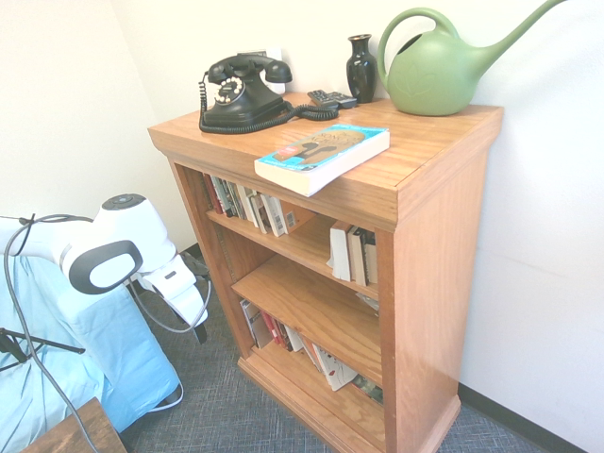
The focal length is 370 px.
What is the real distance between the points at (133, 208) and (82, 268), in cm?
12.0
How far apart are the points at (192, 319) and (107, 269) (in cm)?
17.7
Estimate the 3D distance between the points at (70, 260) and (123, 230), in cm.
8.7
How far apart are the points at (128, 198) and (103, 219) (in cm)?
5.4
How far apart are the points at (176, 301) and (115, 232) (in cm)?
16.0
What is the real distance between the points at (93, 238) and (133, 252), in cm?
6.3
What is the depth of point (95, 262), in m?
0.573
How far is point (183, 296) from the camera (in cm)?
66.9
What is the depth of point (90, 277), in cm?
57.6
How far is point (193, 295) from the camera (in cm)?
67.6
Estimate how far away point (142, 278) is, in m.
0.676
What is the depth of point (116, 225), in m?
0.599
